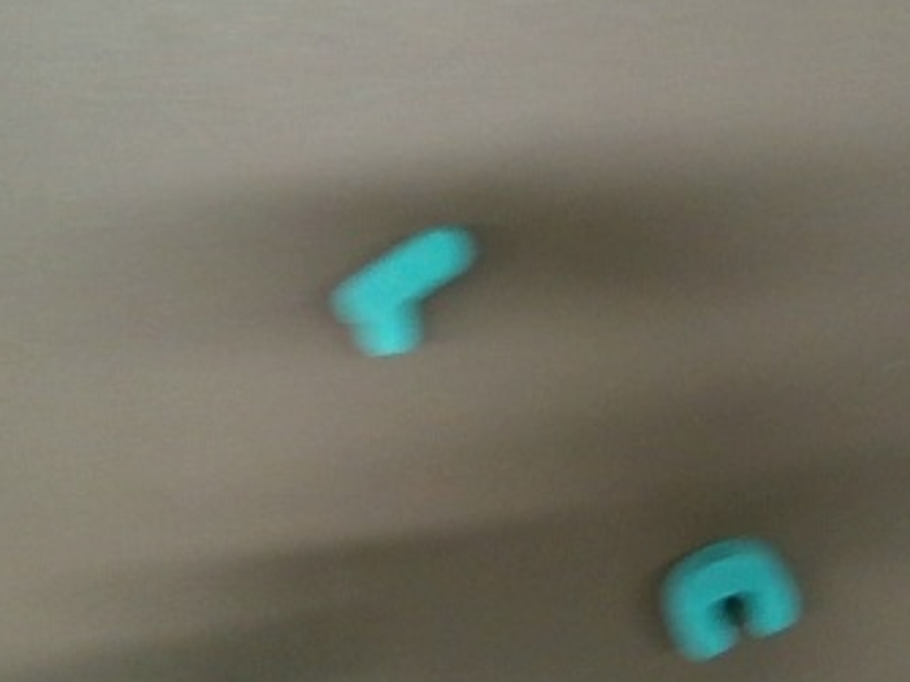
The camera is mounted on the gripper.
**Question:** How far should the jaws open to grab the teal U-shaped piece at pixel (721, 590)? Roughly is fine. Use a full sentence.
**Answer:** The span of the teal U-shaped piece at pixel (721, 590) from edge to edge is 3 cm.

